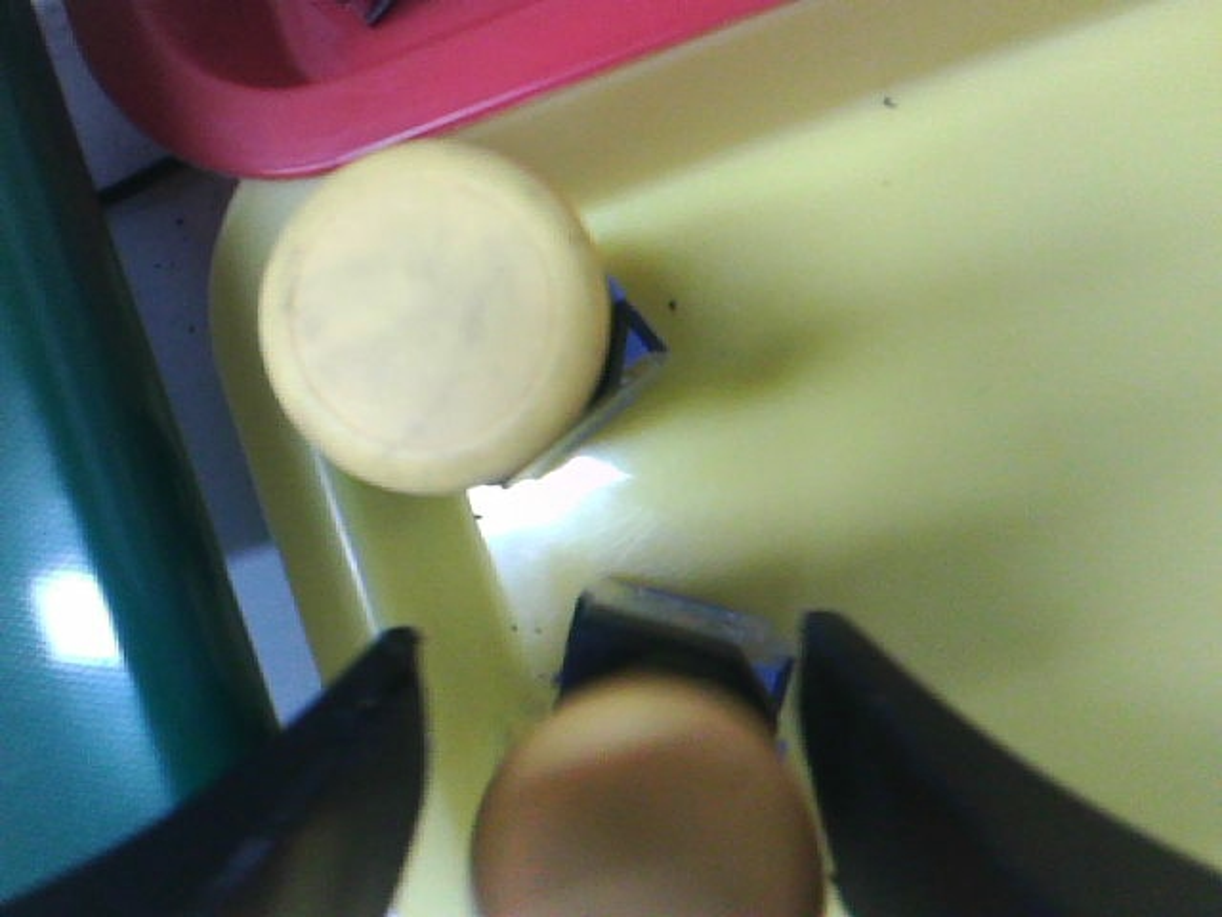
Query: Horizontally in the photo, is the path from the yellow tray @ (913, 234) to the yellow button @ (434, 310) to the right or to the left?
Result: Left.
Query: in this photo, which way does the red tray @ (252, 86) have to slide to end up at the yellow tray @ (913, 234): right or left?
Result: Right.
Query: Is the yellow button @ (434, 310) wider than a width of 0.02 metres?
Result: Yes.
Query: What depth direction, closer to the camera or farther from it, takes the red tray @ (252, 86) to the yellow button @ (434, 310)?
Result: Closer.
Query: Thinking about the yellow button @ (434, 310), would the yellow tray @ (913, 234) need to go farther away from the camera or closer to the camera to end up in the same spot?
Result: Closer.
